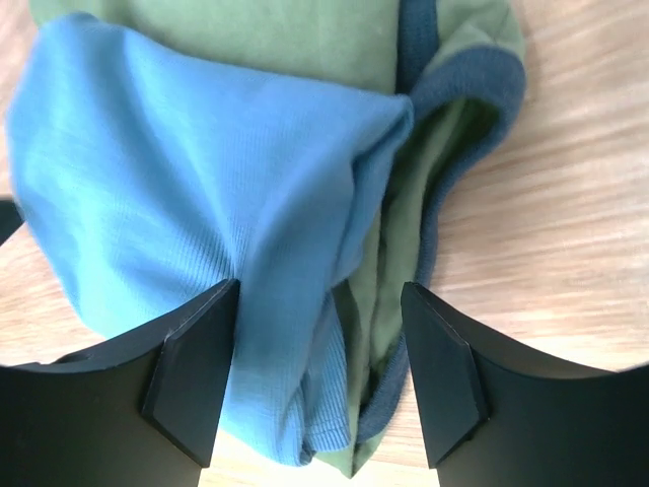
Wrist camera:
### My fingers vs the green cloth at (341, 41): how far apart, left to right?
I need to move sideways to line up with the green cloth at (341, 41), and the move is 0.8 centimetres right.

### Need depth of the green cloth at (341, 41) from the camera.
The z-distance from the camera to the green cloth at (341, 41) is 13.9 centimetres.

